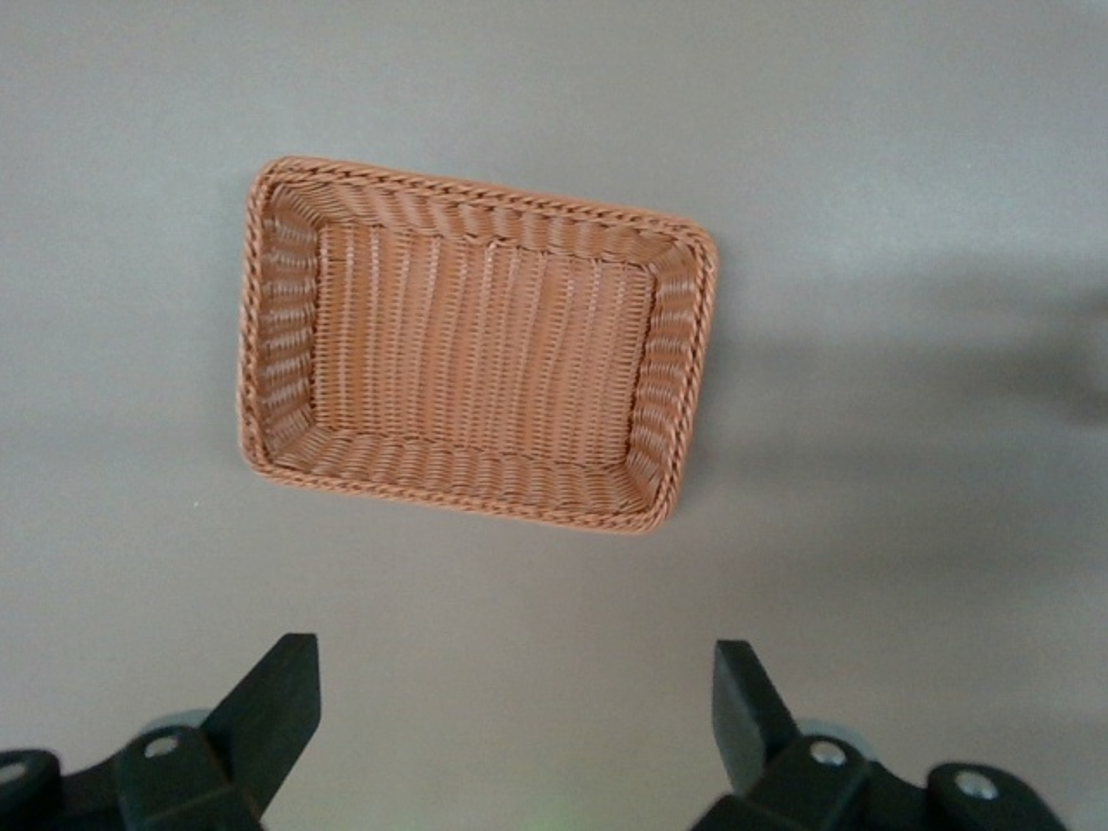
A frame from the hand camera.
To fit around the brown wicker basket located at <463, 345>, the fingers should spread 244 millimeters.
